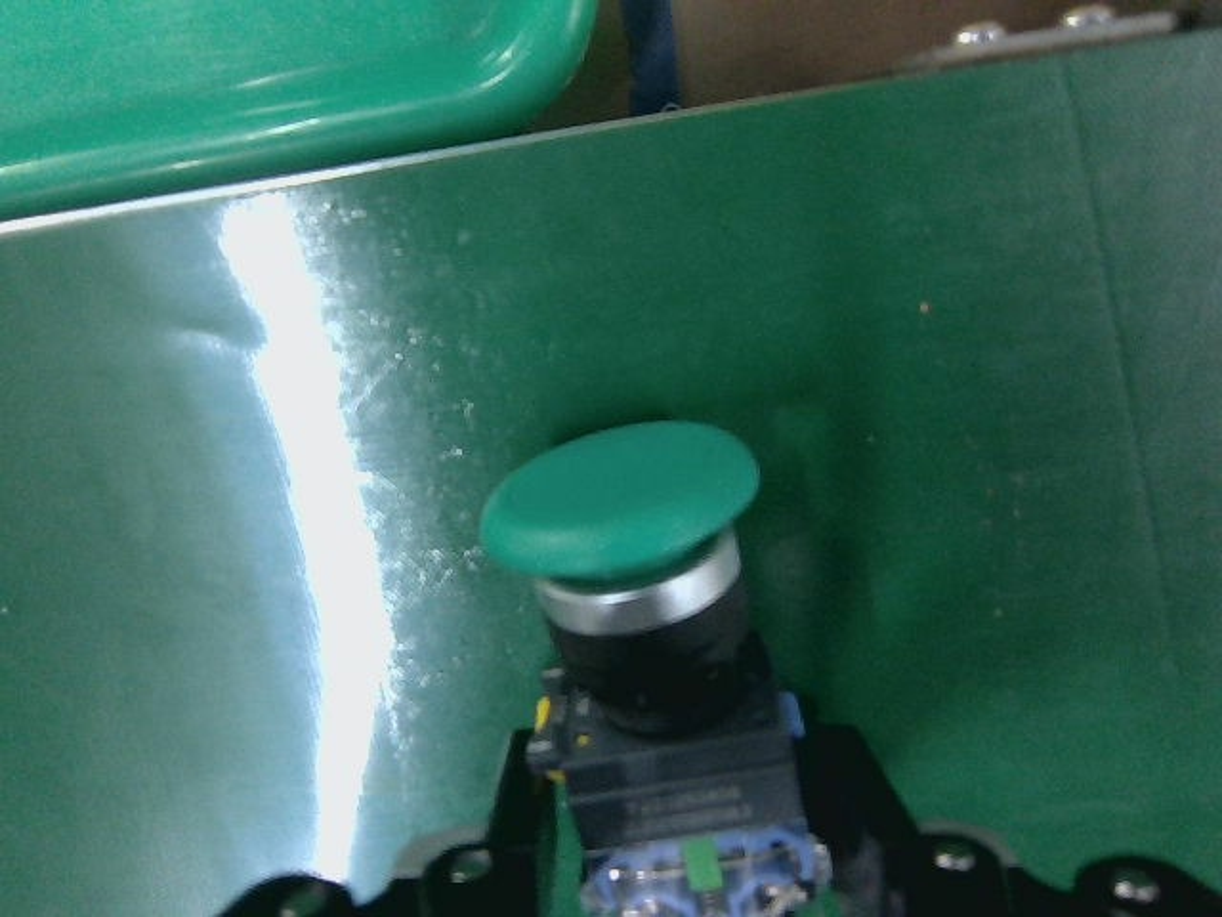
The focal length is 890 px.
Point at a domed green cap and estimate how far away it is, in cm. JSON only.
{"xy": [617, 505], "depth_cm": 11.4}
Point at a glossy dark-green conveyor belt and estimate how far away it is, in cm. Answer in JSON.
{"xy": [940, 287], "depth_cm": 12.6}
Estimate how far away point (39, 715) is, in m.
0.161
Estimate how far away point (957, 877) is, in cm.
10.3
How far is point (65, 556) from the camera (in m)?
0.149
